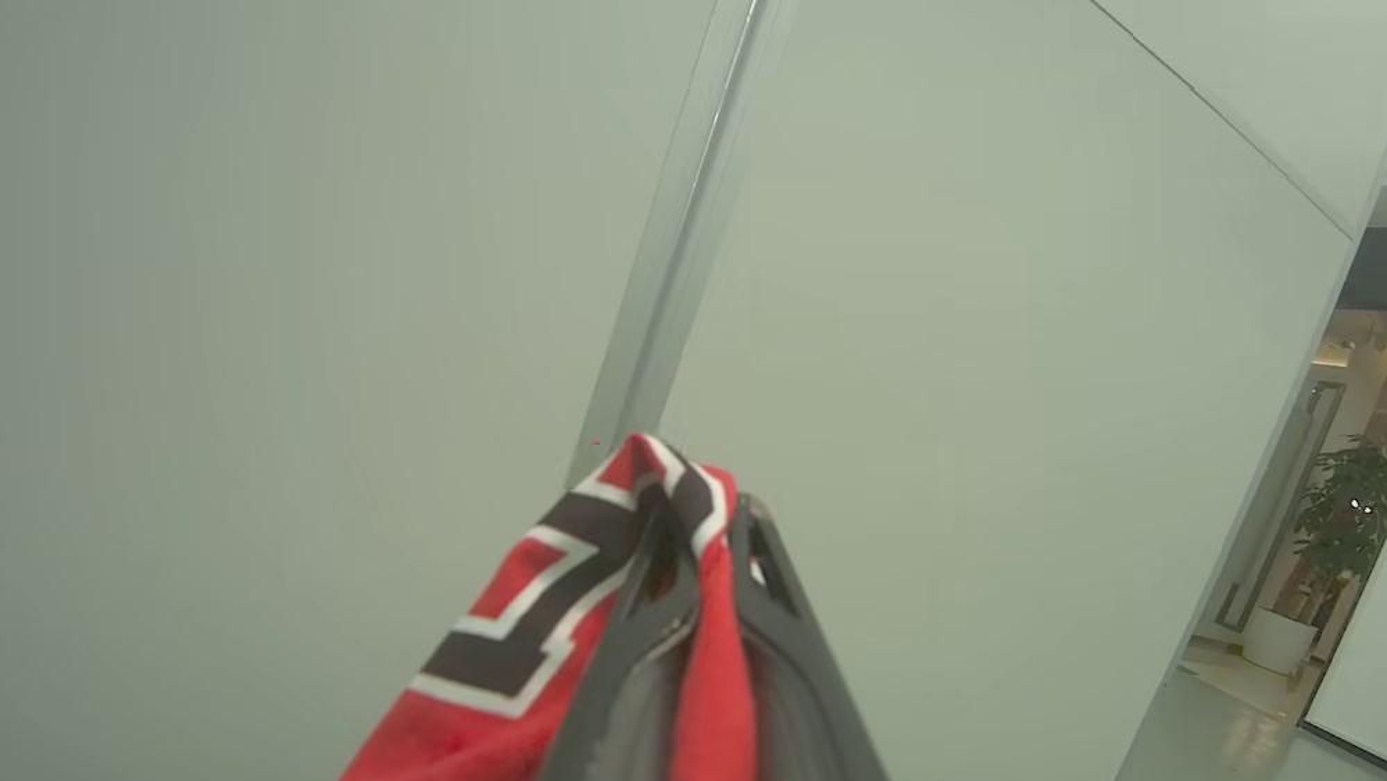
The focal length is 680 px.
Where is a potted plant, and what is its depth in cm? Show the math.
Location: (1358, 488)
Opposite edges: (1280, 671), (1375, 439)
Apparent span = sqrt((1375 - 1280)**2 + (671 - 439)**2) = 251 px
Physical span ~ 131.2 cm
Depth = focal length * physical span / apparent span = 680 * 131.2 / 251 = 355.4 cm
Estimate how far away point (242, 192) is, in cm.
46.1
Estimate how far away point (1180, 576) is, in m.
1.01
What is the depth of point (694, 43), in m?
0.55
